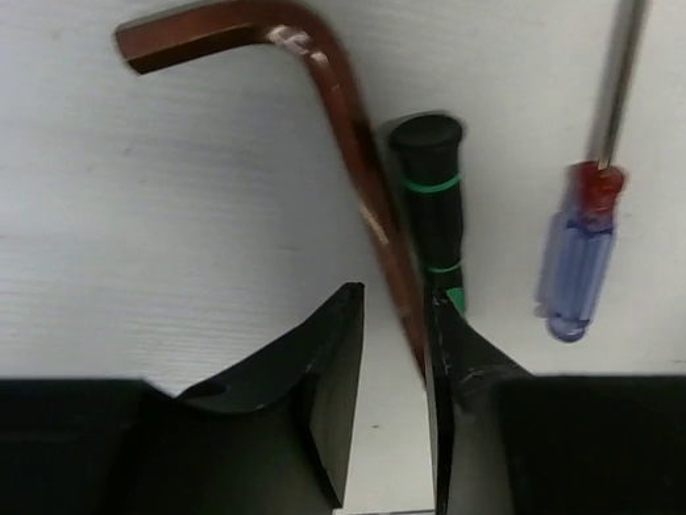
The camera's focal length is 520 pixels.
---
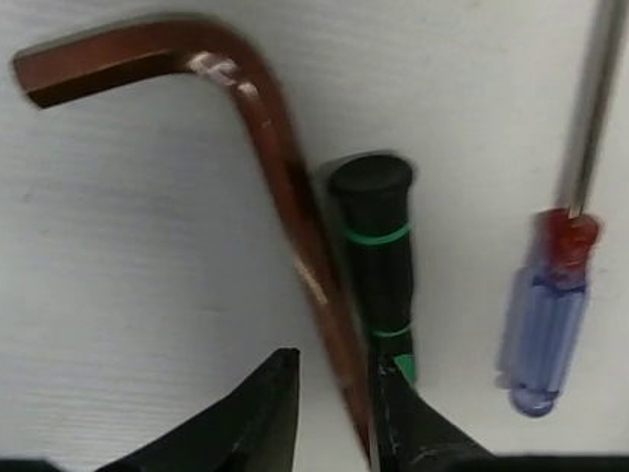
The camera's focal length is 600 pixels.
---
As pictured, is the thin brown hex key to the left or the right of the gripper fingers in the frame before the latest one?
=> Left.
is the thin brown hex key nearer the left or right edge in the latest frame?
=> Left.
